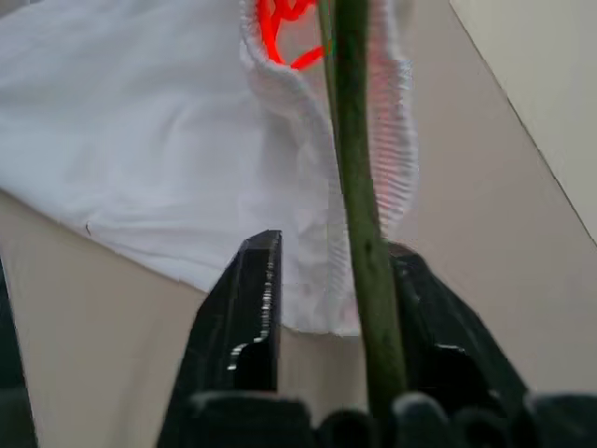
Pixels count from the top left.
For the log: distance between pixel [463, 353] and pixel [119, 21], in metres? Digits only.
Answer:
0.29
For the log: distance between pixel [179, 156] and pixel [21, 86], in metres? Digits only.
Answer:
0.11
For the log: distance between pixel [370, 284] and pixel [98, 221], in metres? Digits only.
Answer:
0.19
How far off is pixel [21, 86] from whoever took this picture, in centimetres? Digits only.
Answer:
23
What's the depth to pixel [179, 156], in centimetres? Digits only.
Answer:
23
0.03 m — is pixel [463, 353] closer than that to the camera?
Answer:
No.
